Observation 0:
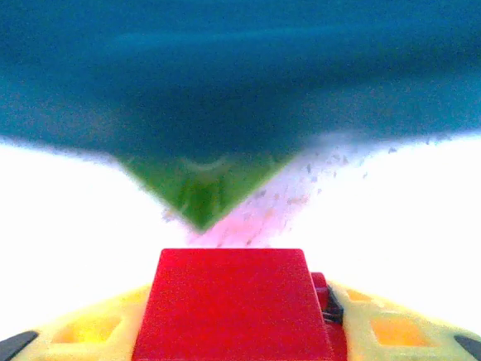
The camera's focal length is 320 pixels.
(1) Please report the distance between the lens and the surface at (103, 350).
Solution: That's 57 millimetres.
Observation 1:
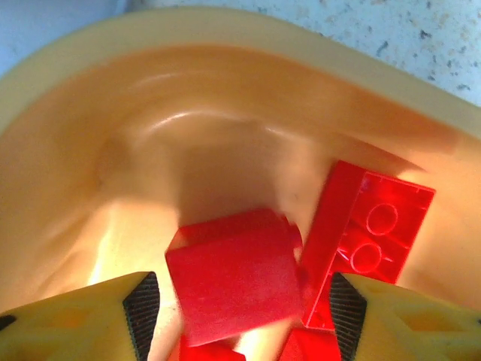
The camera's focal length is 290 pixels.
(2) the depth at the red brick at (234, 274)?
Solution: The camera is 96 millimetres from the red brick at (234, 274).
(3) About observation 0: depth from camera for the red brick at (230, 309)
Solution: Roughly 66 millimetres.
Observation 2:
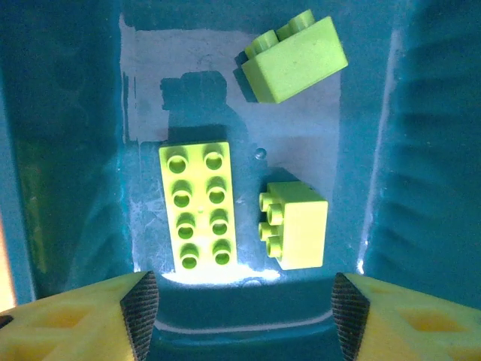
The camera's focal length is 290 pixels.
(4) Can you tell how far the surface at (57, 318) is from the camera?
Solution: The surface at (57, 318) sits about 67 millimetres away.
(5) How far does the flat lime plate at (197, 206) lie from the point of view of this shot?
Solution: Somewhere near 138 millimetres.
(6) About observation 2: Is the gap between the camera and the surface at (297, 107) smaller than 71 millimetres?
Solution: No
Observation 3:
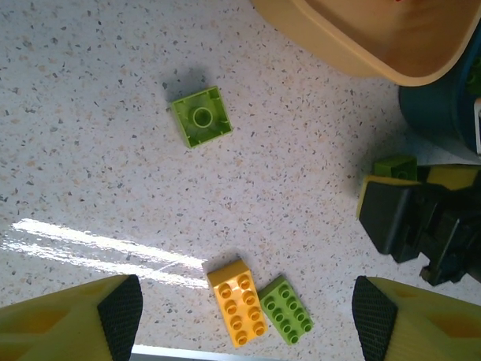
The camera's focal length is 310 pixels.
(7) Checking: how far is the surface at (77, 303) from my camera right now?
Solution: About 71 millimetres.
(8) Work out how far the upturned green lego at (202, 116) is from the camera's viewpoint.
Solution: Roughly 201 millimetres.
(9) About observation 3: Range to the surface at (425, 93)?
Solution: I'd say 246 millimetres.
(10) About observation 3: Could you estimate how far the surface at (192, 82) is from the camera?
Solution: The depth is 212 millimetres.
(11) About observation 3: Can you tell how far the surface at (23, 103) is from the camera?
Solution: That's 180 millimetres.
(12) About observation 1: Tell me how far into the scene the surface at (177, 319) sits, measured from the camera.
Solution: 129 millimetres or so.
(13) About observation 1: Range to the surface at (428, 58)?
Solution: I'd estimate 119 millimetres.
